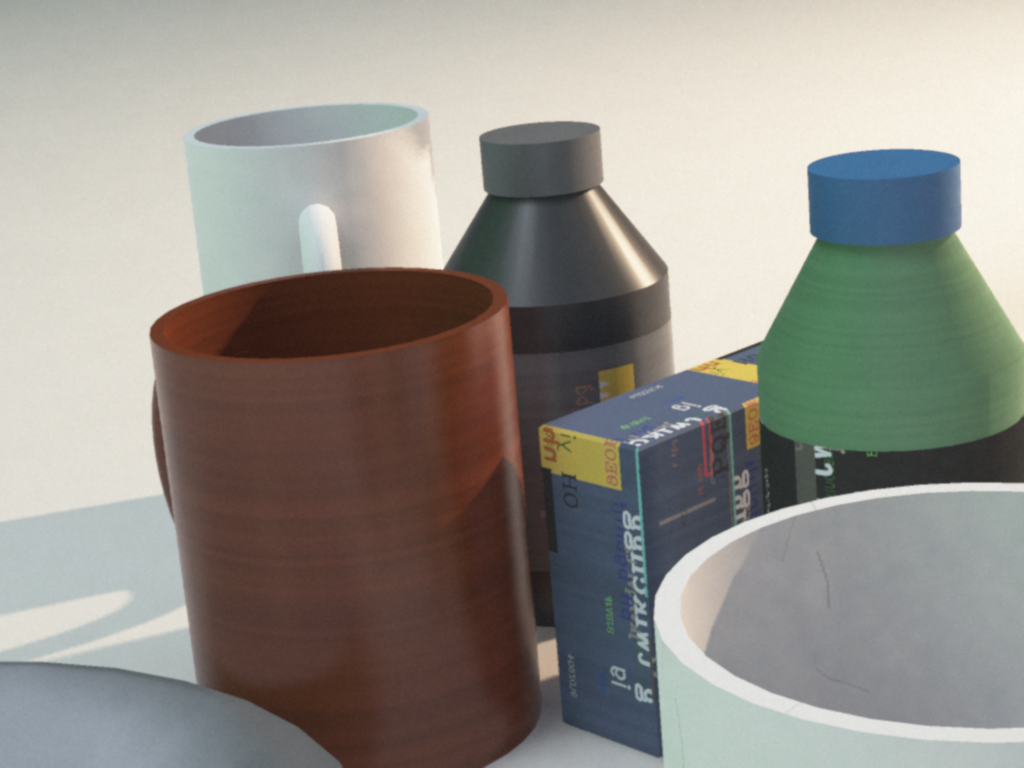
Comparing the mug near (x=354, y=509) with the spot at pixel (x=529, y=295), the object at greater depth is the spot at pixel (x=529, y=295).
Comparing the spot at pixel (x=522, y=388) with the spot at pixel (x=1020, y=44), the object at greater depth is the spot at pixel (x=1020, y=44).
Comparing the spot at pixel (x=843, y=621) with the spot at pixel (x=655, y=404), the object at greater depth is the spot at pixel (x=655, y=404).
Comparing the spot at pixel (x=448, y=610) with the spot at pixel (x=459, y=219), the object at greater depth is the spot at pixel (x=459, y=219).
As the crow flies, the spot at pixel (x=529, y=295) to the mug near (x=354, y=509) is 94 millimetres.
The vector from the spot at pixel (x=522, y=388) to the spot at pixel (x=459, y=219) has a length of 496 millimetres.
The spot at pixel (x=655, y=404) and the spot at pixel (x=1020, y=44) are 989 millimetres apart.
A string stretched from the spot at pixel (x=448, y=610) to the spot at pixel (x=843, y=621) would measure 174 millimetres.
